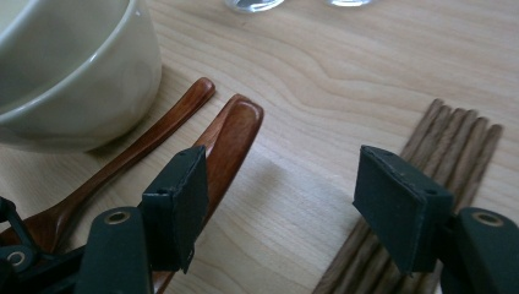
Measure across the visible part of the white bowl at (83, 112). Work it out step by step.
True size ≈ 9.1 cm
Edge pixels: (18, 148), (154, 31)
Apparent size = sqrt((154 - 18)^2 + (148 - 31)^2) = 179 px
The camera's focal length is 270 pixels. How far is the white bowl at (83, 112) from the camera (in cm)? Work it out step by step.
Distance from the camera = focal length * true size / apparent size = 270 * 9.1 / 179 = 13.7 cm
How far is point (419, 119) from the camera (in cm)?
13.7
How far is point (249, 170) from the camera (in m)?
0.145
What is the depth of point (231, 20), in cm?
20.7
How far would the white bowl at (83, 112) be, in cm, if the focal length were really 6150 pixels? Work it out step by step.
Distance from the camera = focal length * true size / apparent size = 6150 * 9.1 / 179 = 312.7 cm
